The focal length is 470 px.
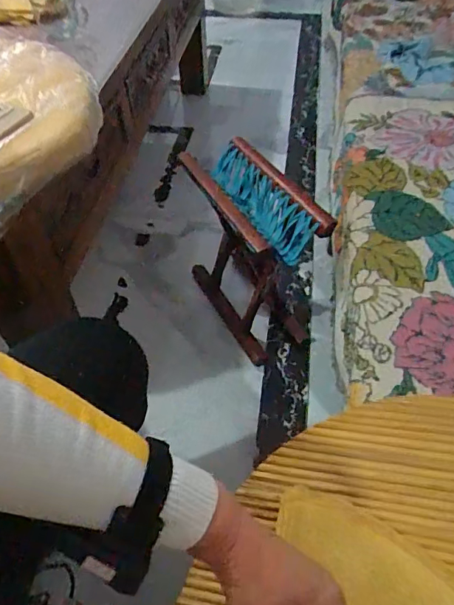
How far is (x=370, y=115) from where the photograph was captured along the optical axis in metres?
0.977

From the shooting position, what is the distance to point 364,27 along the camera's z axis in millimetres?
1383

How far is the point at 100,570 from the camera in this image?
354 mm

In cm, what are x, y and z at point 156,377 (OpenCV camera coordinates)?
(-16.0, 17.1, 107.1)

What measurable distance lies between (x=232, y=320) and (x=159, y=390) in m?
0.237

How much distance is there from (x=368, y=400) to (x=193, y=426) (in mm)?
497

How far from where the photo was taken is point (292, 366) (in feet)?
3.449

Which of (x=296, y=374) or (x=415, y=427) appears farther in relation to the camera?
(x=296, y=374)

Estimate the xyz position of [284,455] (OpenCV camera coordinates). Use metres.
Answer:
(0.063, 0.169, 0.520)

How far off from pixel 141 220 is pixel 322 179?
575 millimetres

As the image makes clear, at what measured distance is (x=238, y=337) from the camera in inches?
43.64

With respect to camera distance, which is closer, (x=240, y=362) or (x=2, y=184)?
(x=2, y=184)

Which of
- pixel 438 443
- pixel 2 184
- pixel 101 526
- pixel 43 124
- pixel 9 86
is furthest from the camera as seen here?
pixel 9 86

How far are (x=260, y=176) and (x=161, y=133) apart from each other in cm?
100.4

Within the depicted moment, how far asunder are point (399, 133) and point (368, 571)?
2.735ft

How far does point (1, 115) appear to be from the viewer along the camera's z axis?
26.76 inches

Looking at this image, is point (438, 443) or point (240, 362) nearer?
point (438, 443)

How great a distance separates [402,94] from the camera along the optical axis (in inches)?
43.06

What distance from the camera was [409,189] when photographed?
84.8cm

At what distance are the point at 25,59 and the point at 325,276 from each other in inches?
32.48

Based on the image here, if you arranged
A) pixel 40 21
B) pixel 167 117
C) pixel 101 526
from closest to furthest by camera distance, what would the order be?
1. pixel 101 526
2. pixel 40 21
3. pixel 167 117

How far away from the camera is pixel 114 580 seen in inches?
14.15

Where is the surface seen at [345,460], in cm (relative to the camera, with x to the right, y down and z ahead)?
(12.9, 17.1, 51.4)
